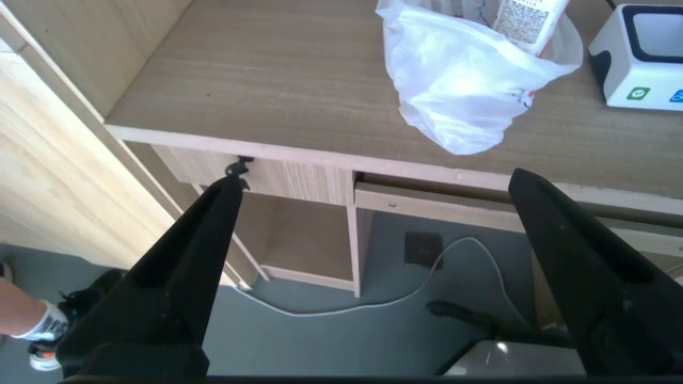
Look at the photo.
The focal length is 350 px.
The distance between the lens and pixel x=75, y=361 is 2.6 inches.
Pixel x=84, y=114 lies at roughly 16.7 inches from the camera.
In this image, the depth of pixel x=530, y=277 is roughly 40.0 inches.
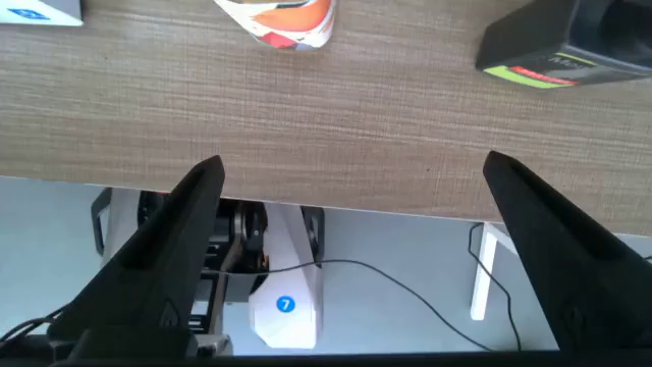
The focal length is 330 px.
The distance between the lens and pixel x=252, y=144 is 10.6 inches.
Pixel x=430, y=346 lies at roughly 43.4 inches from the camera.
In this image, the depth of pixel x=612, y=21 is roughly 6.3 inches.
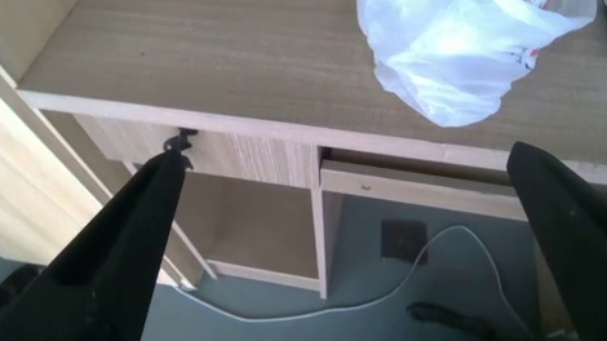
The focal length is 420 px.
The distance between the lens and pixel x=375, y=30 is 15.0 inches.
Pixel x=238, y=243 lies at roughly 37.9 inches from the camera.
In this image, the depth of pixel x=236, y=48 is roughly 17.9 inches.
